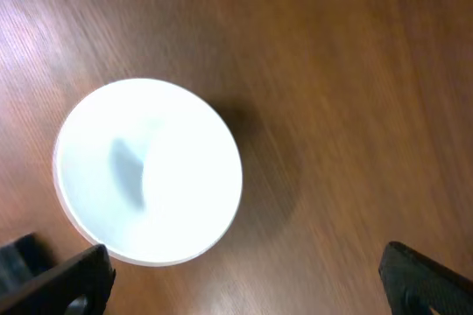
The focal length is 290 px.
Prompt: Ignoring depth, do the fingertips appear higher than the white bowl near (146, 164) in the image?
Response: no

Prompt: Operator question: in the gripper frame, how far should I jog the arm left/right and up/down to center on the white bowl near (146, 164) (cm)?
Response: left: 8.0 centimetres and down: 3.0 centimetres

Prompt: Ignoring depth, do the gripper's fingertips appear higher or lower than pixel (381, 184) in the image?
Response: lower

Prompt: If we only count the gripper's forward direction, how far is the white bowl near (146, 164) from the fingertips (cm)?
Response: 12.6 centimetres

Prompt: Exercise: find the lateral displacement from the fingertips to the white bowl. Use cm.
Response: left: 8.0 centimetres

